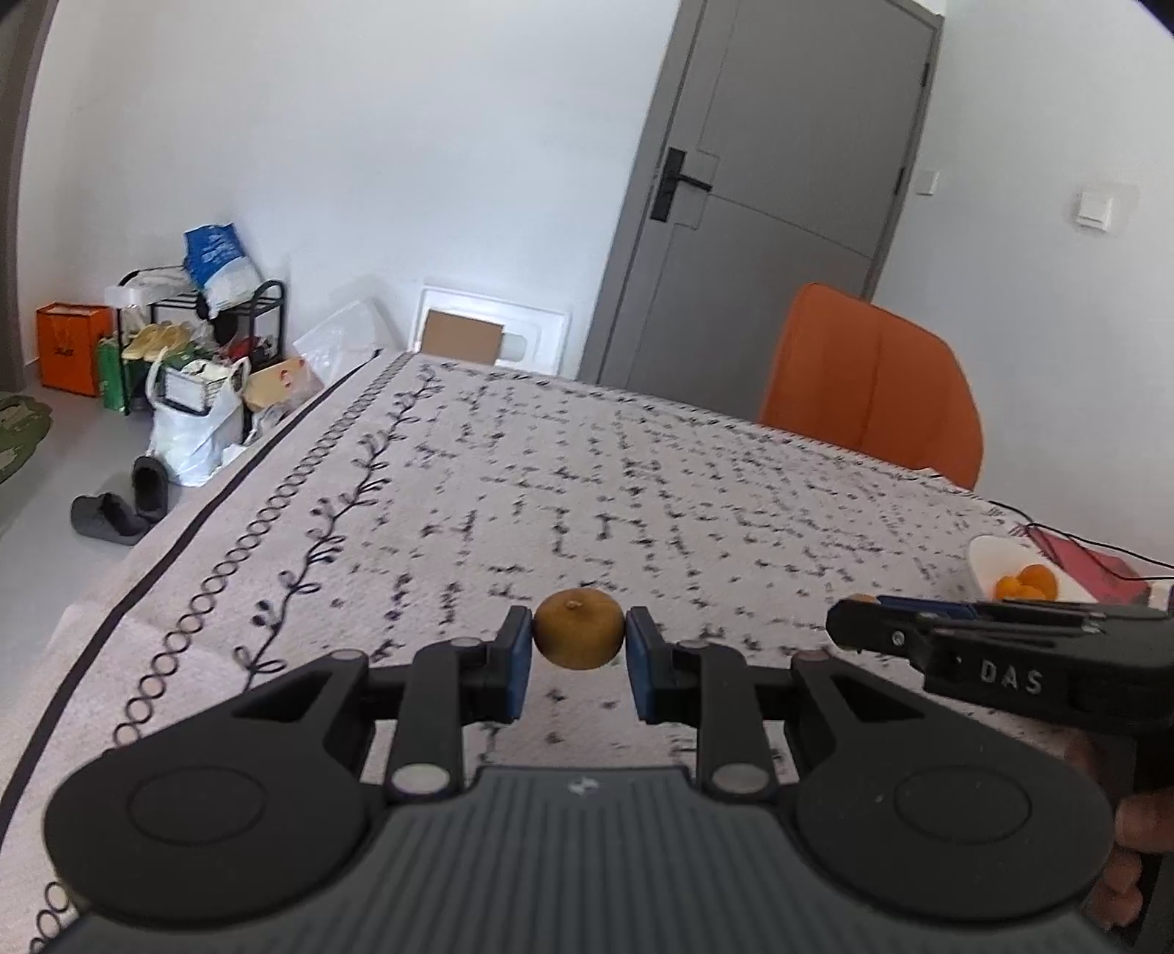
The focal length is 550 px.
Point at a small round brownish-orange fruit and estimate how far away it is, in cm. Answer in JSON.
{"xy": [578, 633], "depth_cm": 13.8}
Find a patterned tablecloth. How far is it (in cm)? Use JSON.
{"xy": [588, 478], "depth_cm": 33.6}
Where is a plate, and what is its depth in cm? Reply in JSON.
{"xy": [984, 558], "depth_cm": 32.1}
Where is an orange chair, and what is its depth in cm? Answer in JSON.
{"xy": [874, 382], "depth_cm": 79.6}
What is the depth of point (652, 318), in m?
1.630
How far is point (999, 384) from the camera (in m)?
1.016
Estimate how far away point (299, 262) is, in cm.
148.7
